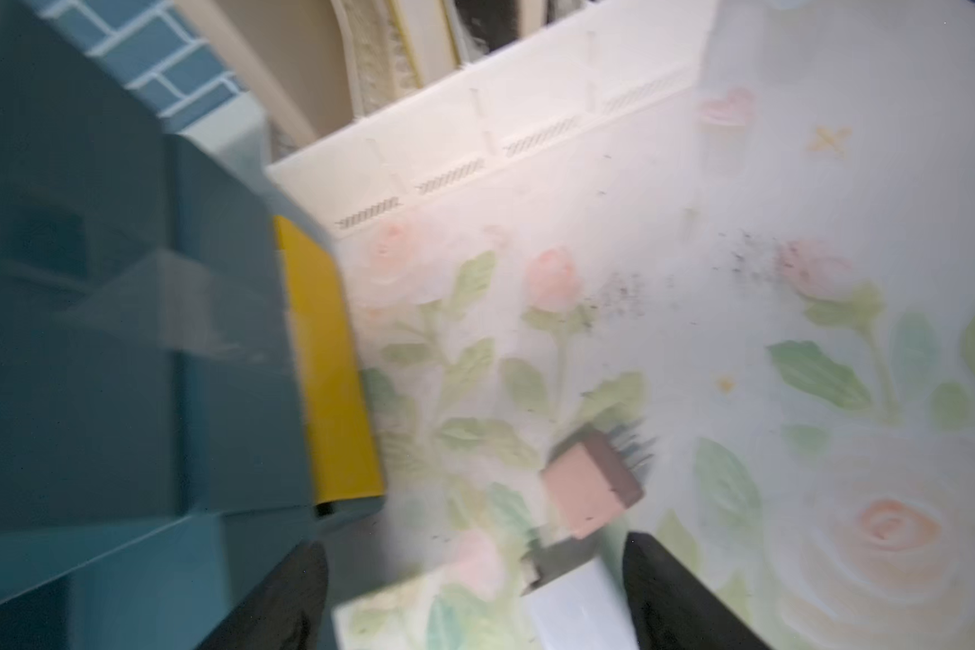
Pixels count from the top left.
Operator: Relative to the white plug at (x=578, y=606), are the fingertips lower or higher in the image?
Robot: higher
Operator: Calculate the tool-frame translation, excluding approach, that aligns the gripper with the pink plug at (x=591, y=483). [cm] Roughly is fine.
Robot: 7 right, 8 down
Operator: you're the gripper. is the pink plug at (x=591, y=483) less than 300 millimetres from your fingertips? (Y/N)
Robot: Y
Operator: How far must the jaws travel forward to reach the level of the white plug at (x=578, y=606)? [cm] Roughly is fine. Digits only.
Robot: 7
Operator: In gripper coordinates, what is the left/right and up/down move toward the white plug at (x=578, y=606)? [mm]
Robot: 67 right, 142 down
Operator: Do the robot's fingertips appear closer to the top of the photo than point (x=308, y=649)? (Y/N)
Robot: Y
